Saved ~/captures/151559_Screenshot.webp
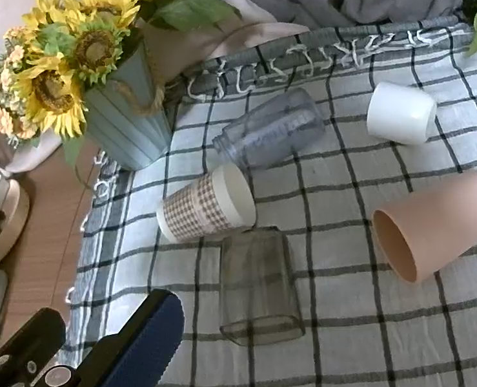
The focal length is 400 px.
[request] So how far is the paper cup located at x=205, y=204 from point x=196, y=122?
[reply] 9.1 inches
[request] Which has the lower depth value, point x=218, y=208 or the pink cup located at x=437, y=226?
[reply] the pink cup located at x=437, y=226
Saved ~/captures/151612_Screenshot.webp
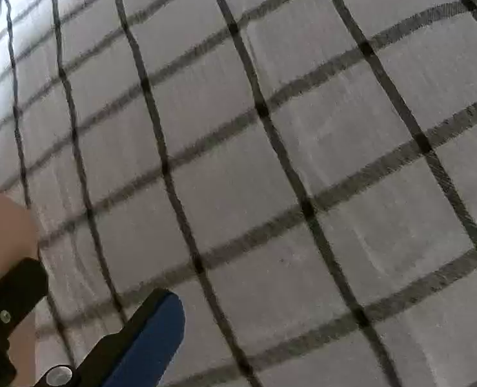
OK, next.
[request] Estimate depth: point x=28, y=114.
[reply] 10.5 inches
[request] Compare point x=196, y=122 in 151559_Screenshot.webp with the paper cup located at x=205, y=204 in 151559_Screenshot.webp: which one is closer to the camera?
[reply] the paper cup located at x=205, y=204 in 151559_Screenshot.webp
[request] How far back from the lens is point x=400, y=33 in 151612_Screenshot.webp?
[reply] 6.6 inches
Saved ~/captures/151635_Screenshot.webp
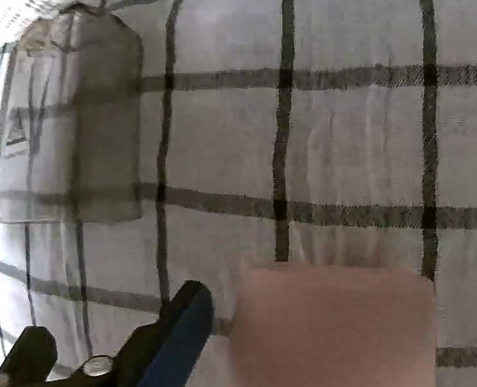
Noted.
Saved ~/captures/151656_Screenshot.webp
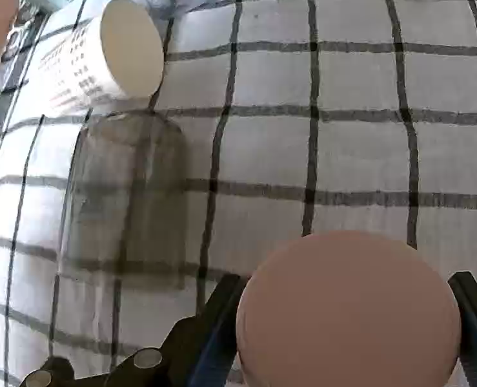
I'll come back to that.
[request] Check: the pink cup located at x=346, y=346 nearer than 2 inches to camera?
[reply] no
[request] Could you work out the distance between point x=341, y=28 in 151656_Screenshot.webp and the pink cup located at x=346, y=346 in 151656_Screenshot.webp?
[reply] 8.9 inches
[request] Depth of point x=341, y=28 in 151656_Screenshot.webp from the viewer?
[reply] 9.8 inches
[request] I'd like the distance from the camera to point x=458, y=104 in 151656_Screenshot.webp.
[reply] 8.1 inches
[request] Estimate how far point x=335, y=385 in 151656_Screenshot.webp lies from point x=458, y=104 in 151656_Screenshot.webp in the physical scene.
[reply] 7.5 inches
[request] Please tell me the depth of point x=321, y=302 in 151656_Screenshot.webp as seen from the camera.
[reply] 3.7 inches
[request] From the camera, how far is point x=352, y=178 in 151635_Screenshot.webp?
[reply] 5.6 inches
